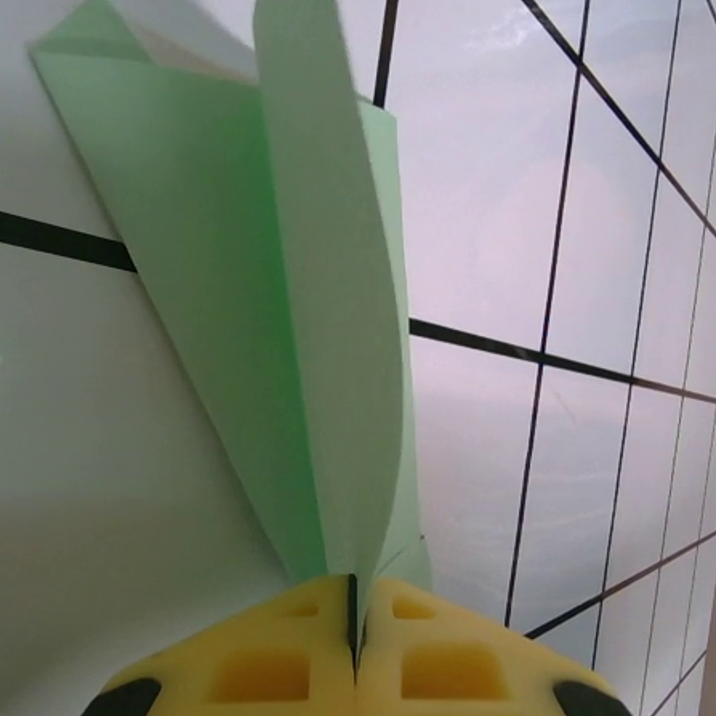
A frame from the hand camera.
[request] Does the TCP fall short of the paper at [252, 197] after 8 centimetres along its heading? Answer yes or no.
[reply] no
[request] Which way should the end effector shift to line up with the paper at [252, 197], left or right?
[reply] left
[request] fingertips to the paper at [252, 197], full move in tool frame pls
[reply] left by 1.8 centimetres, up by 5.1 centimetres and forward by 4.4 centimetres
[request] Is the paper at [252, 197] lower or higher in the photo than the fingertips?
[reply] higher
